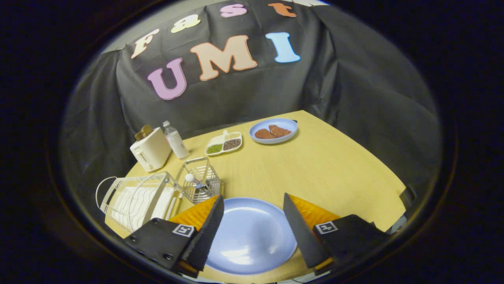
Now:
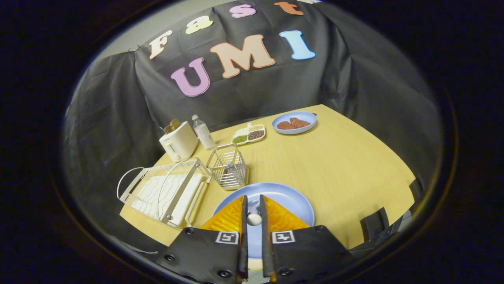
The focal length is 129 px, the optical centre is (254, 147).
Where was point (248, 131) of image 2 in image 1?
[224, 139]
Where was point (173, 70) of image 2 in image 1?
[150, 71]
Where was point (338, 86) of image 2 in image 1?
[320, 91]
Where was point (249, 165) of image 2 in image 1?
[223, 179]
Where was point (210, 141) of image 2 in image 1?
[182, 150]
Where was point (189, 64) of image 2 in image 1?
[167, 65]
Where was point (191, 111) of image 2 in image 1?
[165, 115]
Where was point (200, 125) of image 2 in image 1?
[171, 132]
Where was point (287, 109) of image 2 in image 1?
[266, 114]
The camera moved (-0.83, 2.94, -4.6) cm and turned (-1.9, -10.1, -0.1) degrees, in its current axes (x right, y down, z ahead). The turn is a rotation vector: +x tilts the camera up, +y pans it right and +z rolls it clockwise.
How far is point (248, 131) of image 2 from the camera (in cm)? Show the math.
In image 1: (224, 139)
Lens distortion: small
Corrected for the turn = (224, 139) rotated by (1.9, 10.1, 0.1) degrees = (247, 135)
Parallax in y = 135 - 131 = 4 px, too small to triangulate
Depth by eye ≈ 63.0 cm
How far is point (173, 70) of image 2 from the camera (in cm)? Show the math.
In image 1: (150, 71)
Lens distortion: too large to triangulate
Depth by eye ≈ 68.4 cm
